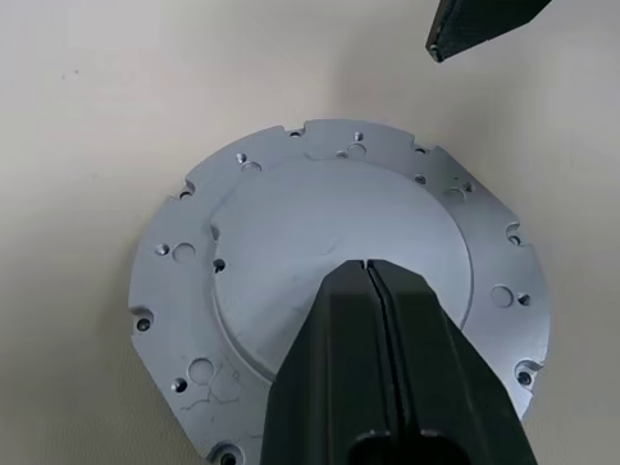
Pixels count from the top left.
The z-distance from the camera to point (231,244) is 116 millimetres.
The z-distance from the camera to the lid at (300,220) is 119 millimetres.
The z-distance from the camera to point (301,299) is 107 millimetres.
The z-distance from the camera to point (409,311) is 70 millimetres.
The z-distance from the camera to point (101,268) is 137 millimetres.
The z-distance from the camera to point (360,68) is 177 millimetres.
